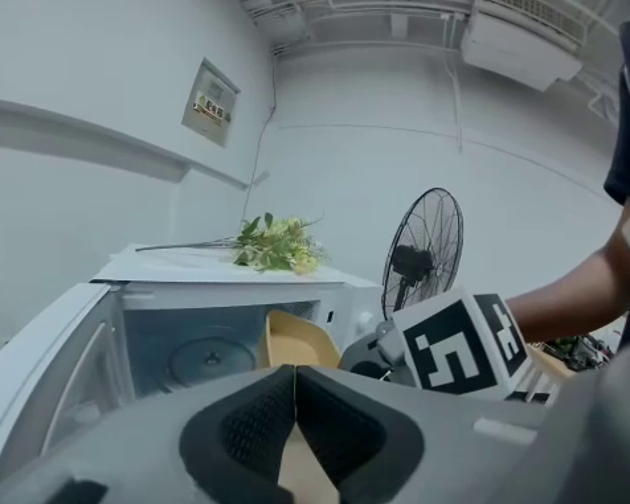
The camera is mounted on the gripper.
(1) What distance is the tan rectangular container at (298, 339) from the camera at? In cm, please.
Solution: Looks like 29.8 cm.
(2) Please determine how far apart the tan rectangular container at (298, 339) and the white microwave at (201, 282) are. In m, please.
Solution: Estimated: 0.177 m.
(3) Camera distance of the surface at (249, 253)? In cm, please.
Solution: The depth is 32.3 cm.
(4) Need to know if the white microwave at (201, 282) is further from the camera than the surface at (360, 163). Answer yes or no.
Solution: No.
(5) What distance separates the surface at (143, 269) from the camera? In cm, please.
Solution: 18.3 cm from the camera.
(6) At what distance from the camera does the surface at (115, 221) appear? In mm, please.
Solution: Estimated at 854 mm.
